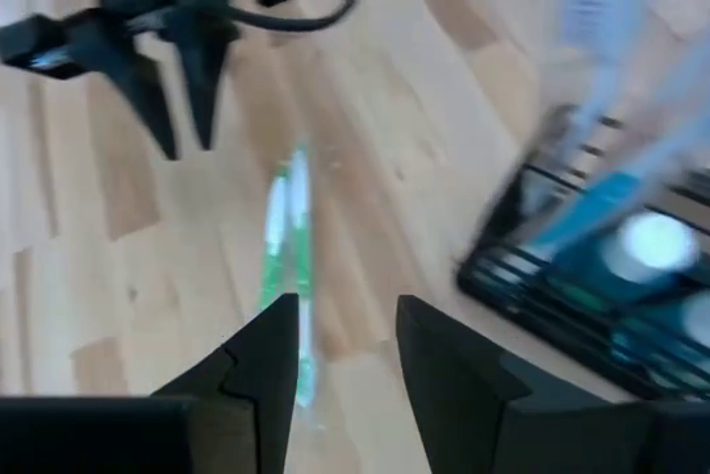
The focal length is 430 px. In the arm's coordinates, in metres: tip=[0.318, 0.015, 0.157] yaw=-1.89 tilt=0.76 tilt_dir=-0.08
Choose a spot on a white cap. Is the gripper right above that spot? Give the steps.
White cap: pixel (651, 249)
Going straight down, the gripper lands at: (386, 367)
Offset right in the image ≈ 0.107 m
Offset up in the image ≈ 0.033 m
Image right, in the arm's axes = (cos(yaw), sin(yaw)) = (cos(-1.89), sin(-1.89)) = (-0.314, -0.949)
Image up, in the arm's axes = (-sin(yaw), cos(yaw)) = (0.949, -0.314)
Move = offset right × image right + offset up × image up = 0.107 × (-0.314, -0.949) + 0.033 × (0.949, -0.314) = (-0.002, -0.112) m
Goal = tip + move = (0.318, 0.015) + (-0.002, -0.112) = (0.316, -0.097) m
Distance to move = √((-0.002)² + (-0.112)²) = 0.112 m
Lined up (within 0.02 m)? 0.112 ≥ 0.02, so no
